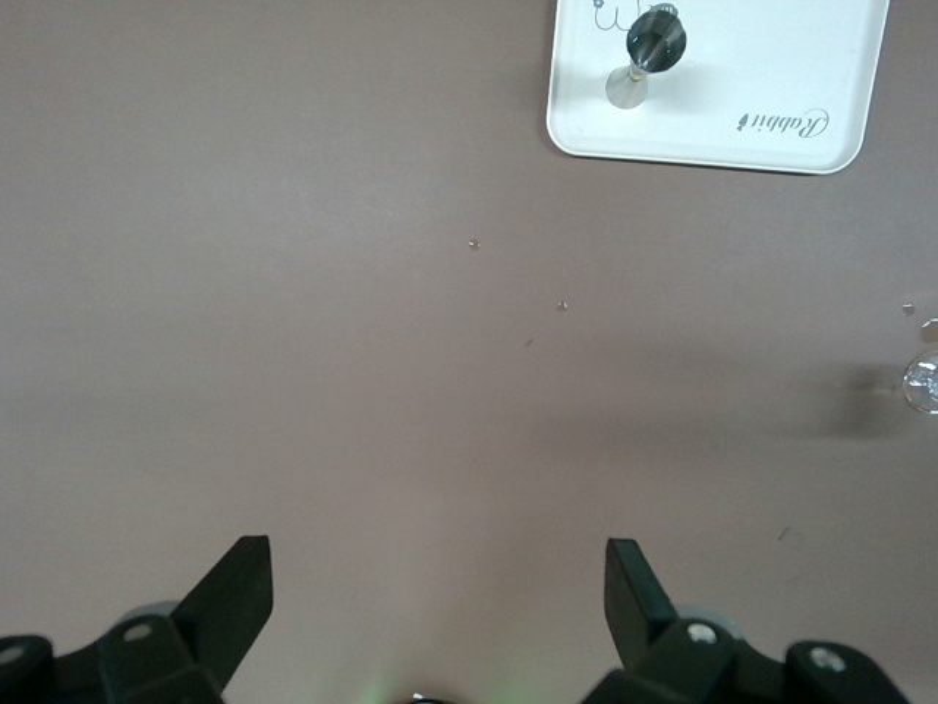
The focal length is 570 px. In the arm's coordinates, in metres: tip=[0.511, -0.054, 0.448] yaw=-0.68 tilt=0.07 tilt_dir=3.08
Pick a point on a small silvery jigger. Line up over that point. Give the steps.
Small silvery jigger: at (641, 60)
Where the gripper would land: (487, 362)
Error right in the picture ≈ 0.132 m
Error up in the picture ≈ 0.262 m
Picture right, in the arm's axes = (cos(yaw), sin(yaw)) = (cos(-0.68), sin(-0.68)) = (0.778, -0.629)
Picture up, in the arm's axes = (-sin(yaw), cos(yaw)) = (0.629, 0.778)
Move = error right · picture right + error up · picture up = 0.132 · (0.778, -0.629) + 0.262 · (0.629, 0.778) = (0.267, 0.121) m
New position = tip + move = (0.511, -0.054) + (0.267, 0.121) = (0.778, 0.067) m
Distance to move = √(0.267² + 0.121²) = 0.293 m
Lined up before the move (within 0.02 m)? 0.293 ≥ 0.02, so no
